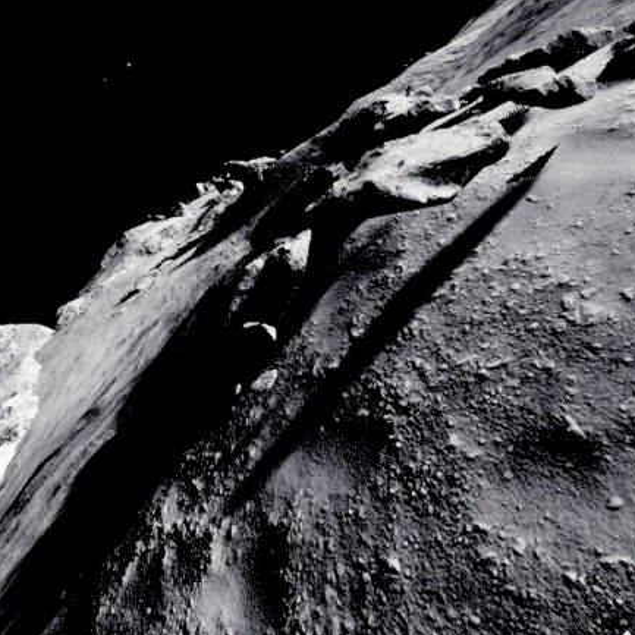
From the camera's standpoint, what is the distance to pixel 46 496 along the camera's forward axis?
9.44m

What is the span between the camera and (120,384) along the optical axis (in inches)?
771

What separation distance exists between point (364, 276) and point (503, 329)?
205 cm

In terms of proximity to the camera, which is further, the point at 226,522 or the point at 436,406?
the point at 226,522

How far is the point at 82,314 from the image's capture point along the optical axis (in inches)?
1821

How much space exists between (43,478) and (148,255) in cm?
4626

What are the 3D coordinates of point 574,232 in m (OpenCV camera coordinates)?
(1.75, -0.59, 3.14)

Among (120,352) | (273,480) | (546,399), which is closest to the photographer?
(546,399)

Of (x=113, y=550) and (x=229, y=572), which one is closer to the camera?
(x=229, y=572)

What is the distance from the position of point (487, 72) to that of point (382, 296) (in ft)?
16.3

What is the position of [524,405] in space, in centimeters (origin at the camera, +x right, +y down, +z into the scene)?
(114, 47, 260)

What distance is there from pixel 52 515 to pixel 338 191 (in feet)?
26.1

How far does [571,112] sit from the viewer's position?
457 centimetres

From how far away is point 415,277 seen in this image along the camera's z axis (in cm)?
416

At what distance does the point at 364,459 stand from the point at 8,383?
40203mm

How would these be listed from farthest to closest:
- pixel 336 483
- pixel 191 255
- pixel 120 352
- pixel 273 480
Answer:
pixel 191 255 → pixel 120 352 → pixel 273 480 → pixel 336 483

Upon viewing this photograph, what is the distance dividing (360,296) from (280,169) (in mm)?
35025

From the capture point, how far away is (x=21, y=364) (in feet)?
122

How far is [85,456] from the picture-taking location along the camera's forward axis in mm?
9644

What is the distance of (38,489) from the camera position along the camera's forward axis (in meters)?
10.5

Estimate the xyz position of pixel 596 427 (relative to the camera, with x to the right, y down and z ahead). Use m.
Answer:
(1.33, 0.52, 2.26)

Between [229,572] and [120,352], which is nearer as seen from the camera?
[229,572]

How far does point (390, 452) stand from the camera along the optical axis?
3.09 m
